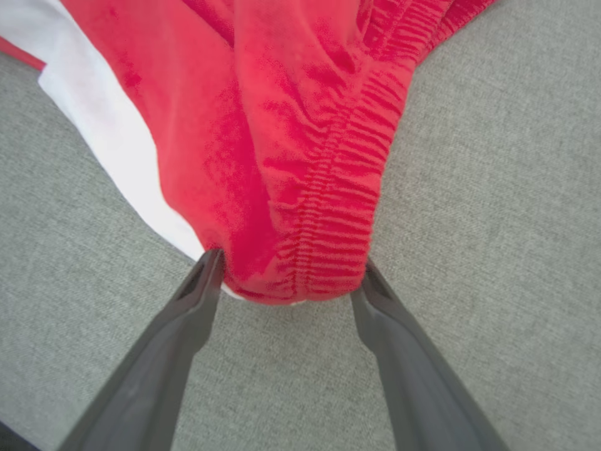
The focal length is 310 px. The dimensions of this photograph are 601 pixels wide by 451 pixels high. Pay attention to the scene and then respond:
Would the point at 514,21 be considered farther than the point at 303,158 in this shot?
Yes

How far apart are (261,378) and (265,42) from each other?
10.5cm

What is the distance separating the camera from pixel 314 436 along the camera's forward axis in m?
0.103

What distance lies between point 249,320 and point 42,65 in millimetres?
135

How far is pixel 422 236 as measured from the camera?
0.376 ft

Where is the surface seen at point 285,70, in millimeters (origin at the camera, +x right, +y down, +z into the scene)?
(-4, -41, 81)

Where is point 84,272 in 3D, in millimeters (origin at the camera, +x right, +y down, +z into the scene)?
(-81, 18, 112)

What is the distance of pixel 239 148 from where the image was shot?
0.092m

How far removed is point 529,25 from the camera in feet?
0.472

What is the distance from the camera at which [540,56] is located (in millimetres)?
138

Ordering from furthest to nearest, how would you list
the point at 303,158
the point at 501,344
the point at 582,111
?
the point at 582,111 > the point at 501,344 > the point at 303,158

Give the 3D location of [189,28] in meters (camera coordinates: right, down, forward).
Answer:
(-0.037, -0.065, 0.099)

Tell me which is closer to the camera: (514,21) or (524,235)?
(524,235)

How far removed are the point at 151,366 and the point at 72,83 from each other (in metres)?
0.110

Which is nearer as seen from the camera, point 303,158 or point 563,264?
point 303,158

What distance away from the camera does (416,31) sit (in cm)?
10.4

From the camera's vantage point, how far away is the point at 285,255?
8.5 centimetres

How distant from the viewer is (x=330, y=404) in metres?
0.104

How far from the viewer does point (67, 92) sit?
11.0 cm

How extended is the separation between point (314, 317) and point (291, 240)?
0.130 feet

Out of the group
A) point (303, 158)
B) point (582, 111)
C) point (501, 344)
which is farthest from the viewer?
point (582, 111)

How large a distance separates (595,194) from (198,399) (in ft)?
0.560

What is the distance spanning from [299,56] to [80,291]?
112mm
